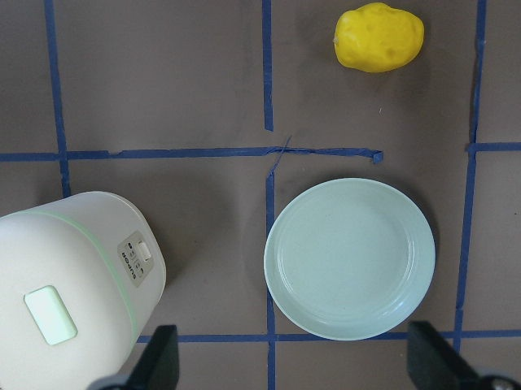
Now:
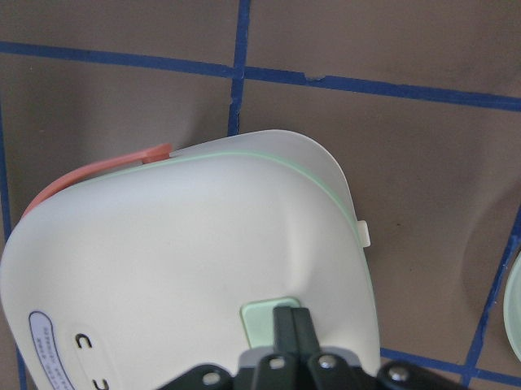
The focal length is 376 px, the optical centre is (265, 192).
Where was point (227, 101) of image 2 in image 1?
[59, 176]
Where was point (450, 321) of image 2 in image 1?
[248, 303]
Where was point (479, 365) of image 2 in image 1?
[276, 331]
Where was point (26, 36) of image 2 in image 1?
out of view
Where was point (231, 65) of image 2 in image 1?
[57, 152]
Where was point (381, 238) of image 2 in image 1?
[186, 253]
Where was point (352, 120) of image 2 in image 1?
[146, 177]
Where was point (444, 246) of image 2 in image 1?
[228, 251]
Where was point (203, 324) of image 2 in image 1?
[4, 312]
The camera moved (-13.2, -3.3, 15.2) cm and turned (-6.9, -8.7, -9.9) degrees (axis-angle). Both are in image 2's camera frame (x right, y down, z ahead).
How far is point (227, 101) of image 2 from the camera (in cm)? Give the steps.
In image 1: (59, 176)
Lens distortion: small
With the camera's turn undone = (59, 176) rotated by (6.9, 8.7, 9.9) degrees = (134, 104)
Parallax in x = 134 - 227 = -93 px
Pixels from centre = 134 - 265 = -131 px
Depth = (focal length * move right - pixels from centre * move ahead) / parallax = (376 * (-13.2) - (-131) * 15.2) / (-93) = (-4963.2 - (-1991.2)) / (-93) = -2972 / (-93) = 32.0 cm
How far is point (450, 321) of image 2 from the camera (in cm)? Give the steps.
In image 1: (248, 303)
Lens distortion: small
With the camera's turn undone = (248, 303) rotated by (6.9, 8.7, 9.9) degrees = (290, 256)
Parallax in x = 290 - 450 = -160 px
Pixels from centre = 290 - 265 = 25 px
Depth = (focal length * move right - pixels from centre * move ahead) / parallax = (376 * (-13.2) - 25 * 15.2) / (-160) = (-4963.2 - 380) / (-160) = -5343.2 / (-160) = 33.4 cm
